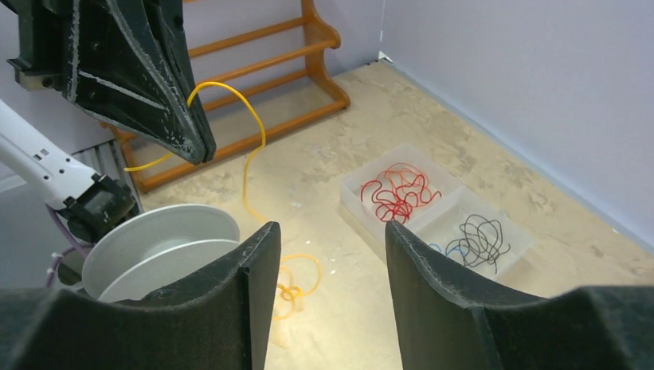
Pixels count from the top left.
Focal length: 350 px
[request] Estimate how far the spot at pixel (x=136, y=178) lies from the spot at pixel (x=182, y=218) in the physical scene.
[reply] 11.9 inches
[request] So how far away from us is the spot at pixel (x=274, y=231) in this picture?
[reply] 5.2 inches
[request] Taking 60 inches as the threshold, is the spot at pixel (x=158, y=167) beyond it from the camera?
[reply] no
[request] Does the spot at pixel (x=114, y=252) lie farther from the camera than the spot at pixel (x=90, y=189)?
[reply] no
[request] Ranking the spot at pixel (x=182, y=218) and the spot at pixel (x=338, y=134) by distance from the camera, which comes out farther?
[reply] the spot at pixel (x=338, y=134)
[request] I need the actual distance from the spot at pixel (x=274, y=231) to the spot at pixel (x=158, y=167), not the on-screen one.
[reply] 26.8 inches
